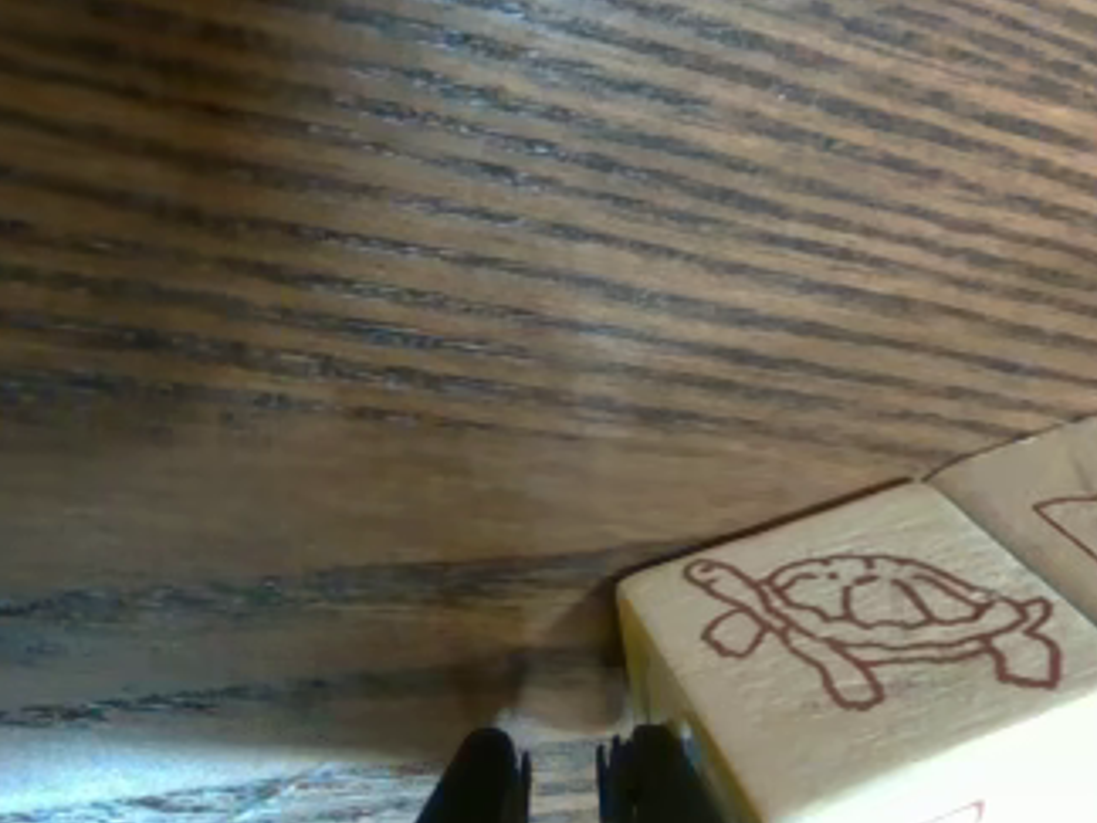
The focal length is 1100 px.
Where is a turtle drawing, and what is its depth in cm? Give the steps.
Location: (858, 611)
Opposite edges: (702, 633), (1044, 633)
Apparent size = 1044 - 702 = 342 px
Real size ≈ 2.6 cm
Distance from the camera = focal length · real size / apparent size = 1100 · 2.6 / 342 = 8.4 cm
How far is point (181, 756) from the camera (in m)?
0.09
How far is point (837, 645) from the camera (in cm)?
8.7
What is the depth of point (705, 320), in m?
0.09
